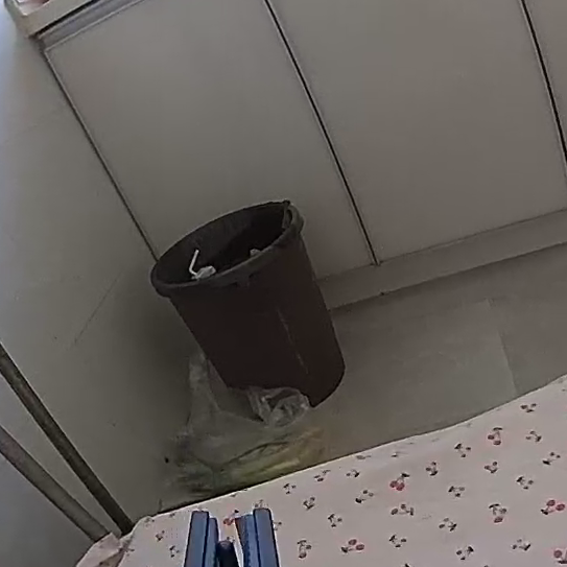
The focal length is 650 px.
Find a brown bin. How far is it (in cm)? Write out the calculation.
Position in the image: (257, 313)
Opposite edges: (191, 332), (320, 294)
Span in pixels = √((320 - 191)² + (332 - 294)²) = 134 px
Actual span ≈ 21.3 cm
Distance from the camera = focal length · actual span / span in pixels = 650 · 21.3 / 134 = 103.3 cm
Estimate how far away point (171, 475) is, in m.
1.050
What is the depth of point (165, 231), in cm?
120.6
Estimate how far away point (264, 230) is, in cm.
110.1
